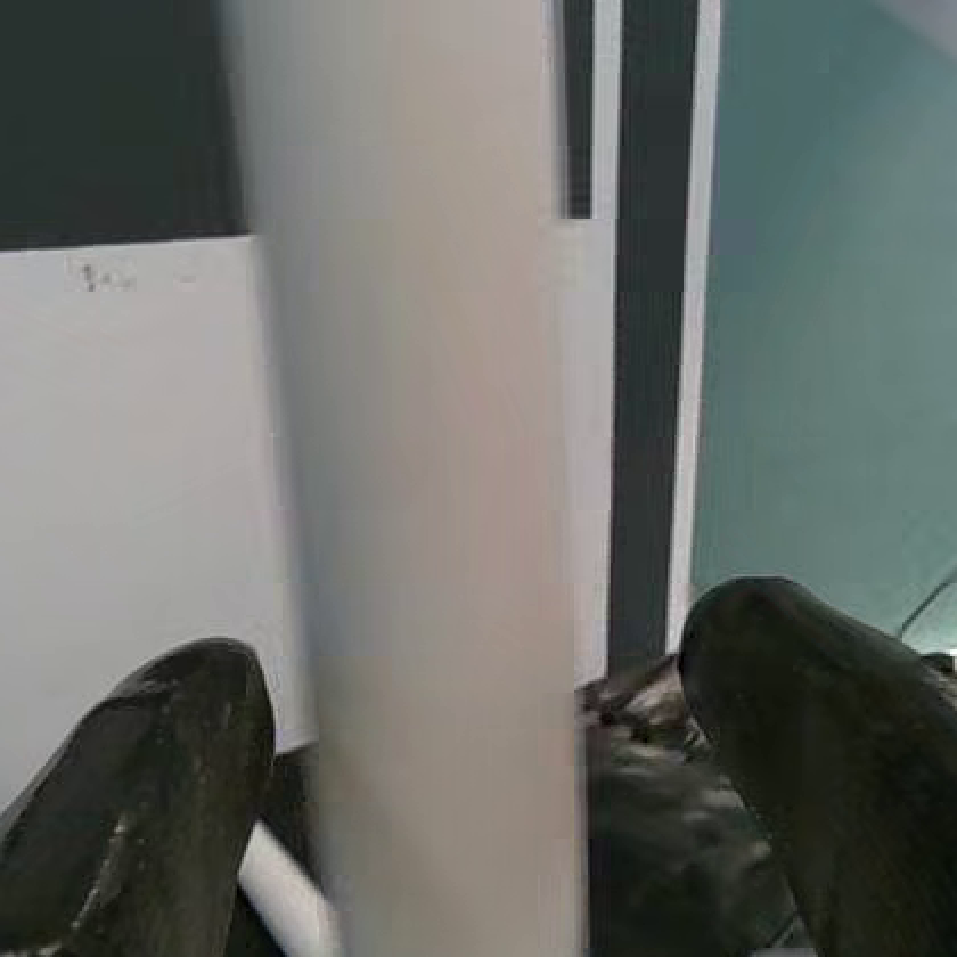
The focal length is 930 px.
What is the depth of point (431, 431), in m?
0.084
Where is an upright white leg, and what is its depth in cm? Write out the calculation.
Position in the image: (415, 504)
Endpoints: (300, 552), (566, 537)
Span in pixels = √((566 - 300)² + (552 - 537)²) = 266 px
True span ≈ 2.7 cm
Distance = focal length × true span / span in pixels = 930 × 2.7 / 266 = 9.4 cm
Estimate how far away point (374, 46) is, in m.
0.076
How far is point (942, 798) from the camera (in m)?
0.064
